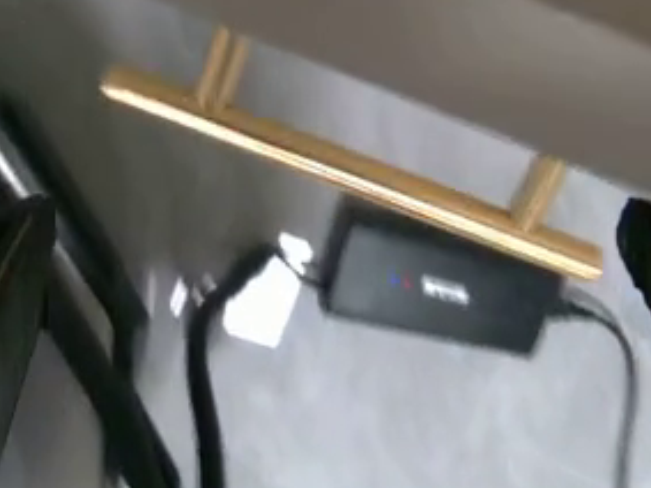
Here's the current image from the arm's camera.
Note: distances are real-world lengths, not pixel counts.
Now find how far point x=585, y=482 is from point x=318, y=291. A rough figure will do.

My estimate is 417 millimeters.

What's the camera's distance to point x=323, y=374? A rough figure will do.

818 millimeters from the camera.

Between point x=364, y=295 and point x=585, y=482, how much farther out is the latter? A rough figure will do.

Close to 152 millimeters.

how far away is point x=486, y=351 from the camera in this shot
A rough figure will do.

I'd estimate 824 millimeters.

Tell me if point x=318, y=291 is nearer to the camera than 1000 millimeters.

yep

